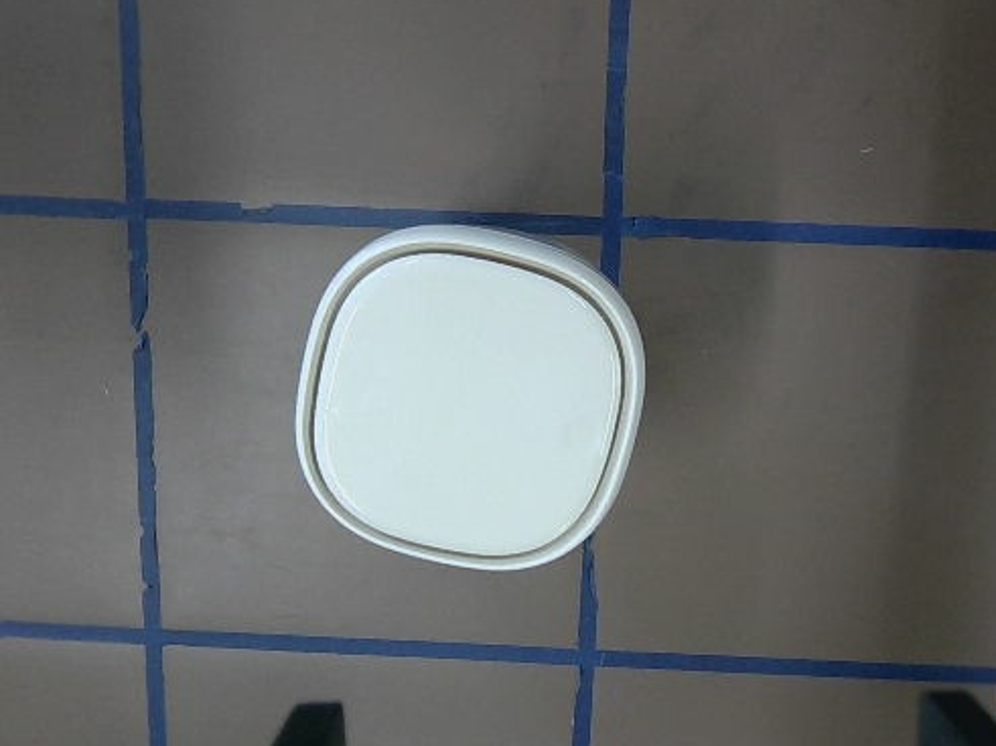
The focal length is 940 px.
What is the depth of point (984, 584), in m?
0.516
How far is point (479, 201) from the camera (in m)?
0.479
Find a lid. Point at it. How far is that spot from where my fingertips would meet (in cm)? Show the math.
Where the fingertips would meet: at (627, 723), depth: about 16.0 cm
Lid: at (467, 412), depth: about 35.8 cm
Forward = object depth - fingertip depth = 35.8 - 16.0 = 19.8 cm
Right of the fingertips: about -4.8 cm
Down from the fingertips: about -4.4 cm
Straight-line distance = sqrt(forward^2 + right^2 + down^2) = sqrt(19.8^2 + (-4.8)^2 + (-4.4)^2) = 20.8 cm
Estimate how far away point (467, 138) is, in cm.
47.3
